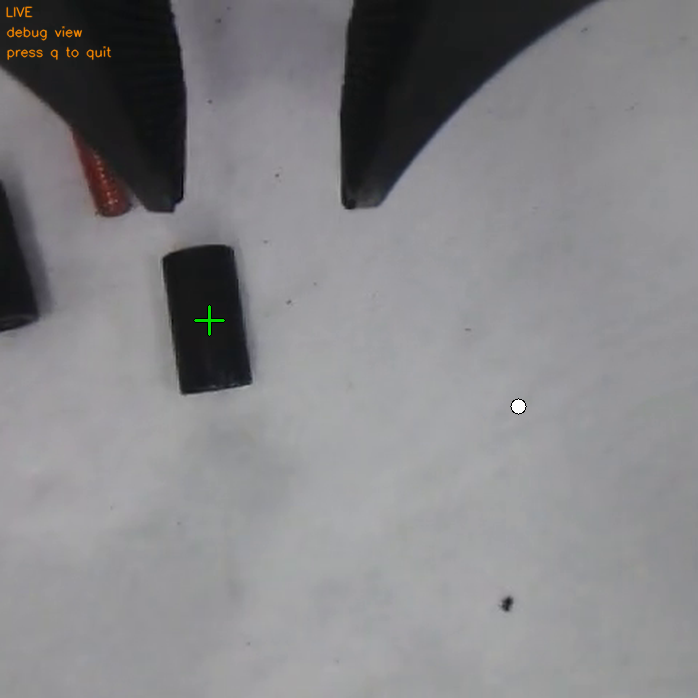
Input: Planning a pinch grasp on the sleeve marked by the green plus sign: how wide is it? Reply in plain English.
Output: Maybe 0.018 meters.
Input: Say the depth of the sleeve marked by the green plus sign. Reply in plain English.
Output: About 0.173 meters from the camera.
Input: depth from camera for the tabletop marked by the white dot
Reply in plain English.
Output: Approximately 0.186 meters.
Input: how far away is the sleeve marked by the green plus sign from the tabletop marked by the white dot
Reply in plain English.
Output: That's roughly 0.084 meters.
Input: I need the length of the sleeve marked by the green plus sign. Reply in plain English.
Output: close to 0.036 meters
